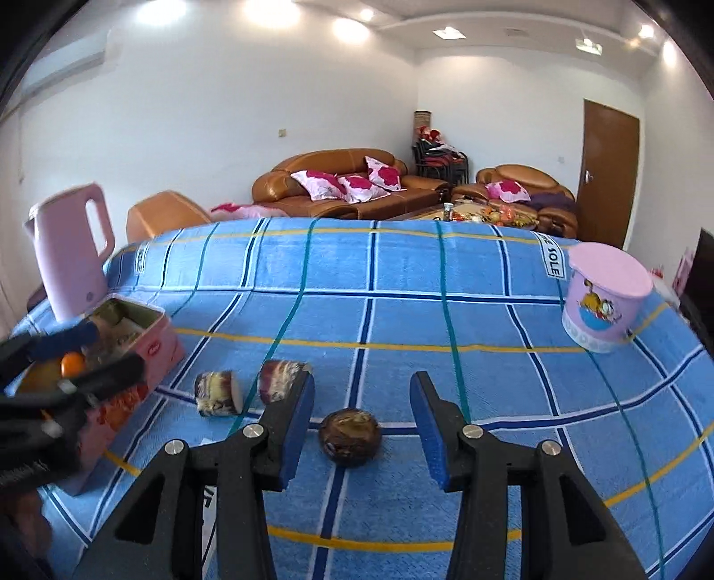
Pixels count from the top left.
the spot at (469,344) depth (from camera) ... 9 in
distance from camera to the spot at (442,94) ... 123 in
est. distance the spot at (142,229) to the spot at (464,447) ... 52 in
